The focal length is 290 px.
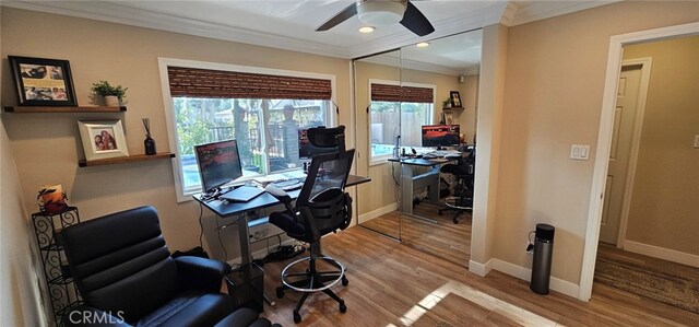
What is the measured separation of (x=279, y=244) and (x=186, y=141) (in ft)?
4.87

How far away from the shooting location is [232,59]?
277cm

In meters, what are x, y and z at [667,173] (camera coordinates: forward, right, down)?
(2.81, 3.09, 0.10)

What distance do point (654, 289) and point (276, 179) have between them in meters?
3.50

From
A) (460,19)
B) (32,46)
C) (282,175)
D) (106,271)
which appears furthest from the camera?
(282,175)

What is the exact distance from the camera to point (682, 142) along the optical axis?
2.73 m

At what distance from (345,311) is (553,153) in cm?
209

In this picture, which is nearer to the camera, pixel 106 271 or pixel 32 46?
pixel 106 271

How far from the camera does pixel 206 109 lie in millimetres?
2768

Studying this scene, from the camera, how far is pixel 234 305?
197 centimetres

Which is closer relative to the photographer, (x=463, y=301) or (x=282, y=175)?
(x=463, y=301)

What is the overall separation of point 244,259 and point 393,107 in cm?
277

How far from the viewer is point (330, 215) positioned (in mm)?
2295

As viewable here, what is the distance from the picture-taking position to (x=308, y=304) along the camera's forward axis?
2.36m

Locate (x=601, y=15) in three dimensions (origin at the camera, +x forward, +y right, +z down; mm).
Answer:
(2039, 1772, -1038)

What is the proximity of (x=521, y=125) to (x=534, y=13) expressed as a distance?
87cm

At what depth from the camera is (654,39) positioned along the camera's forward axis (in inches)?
74.1

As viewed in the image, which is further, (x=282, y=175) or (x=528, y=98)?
(x=282, y=175)

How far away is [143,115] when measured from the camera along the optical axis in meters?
2.34

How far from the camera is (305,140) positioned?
10.4ft

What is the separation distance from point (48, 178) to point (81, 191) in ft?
0.64

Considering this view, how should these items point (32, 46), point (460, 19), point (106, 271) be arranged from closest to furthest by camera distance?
point (106, 271) < point (32, 46) < point (460, 19)

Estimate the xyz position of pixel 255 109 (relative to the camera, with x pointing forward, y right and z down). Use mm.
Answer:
(3100, -1011, -573)
